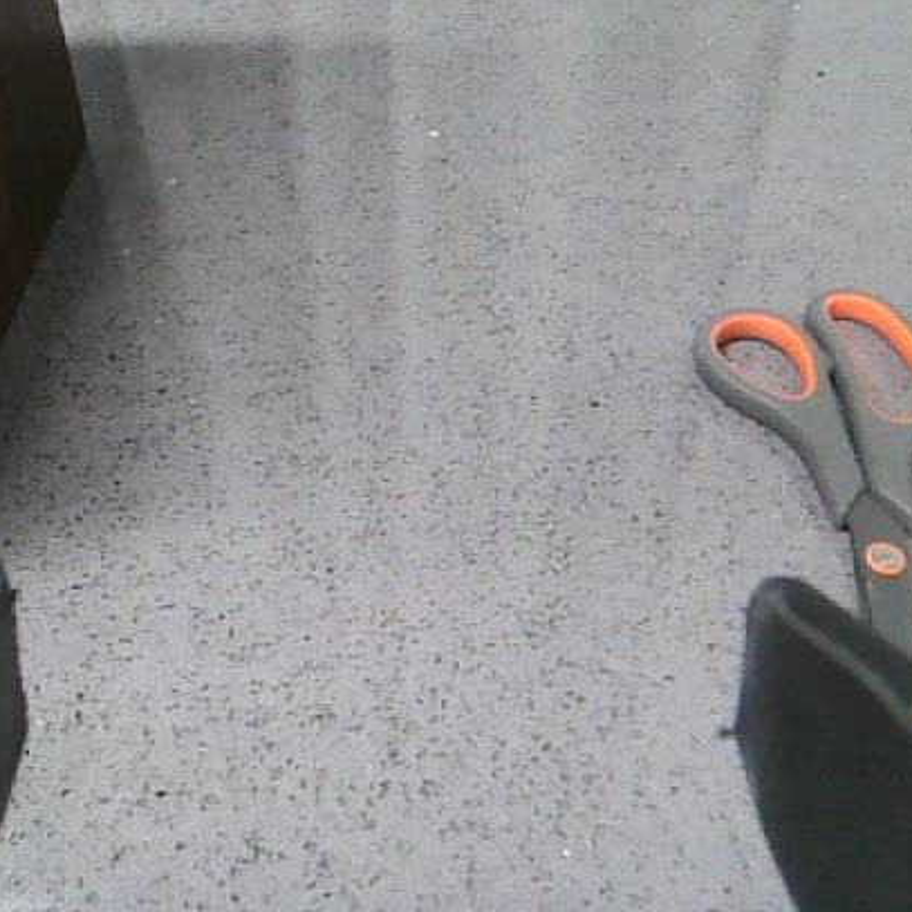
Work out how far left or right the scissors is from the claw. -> Right by 0.145 metres.
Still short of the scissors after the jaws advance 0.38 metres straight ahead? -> Nope.
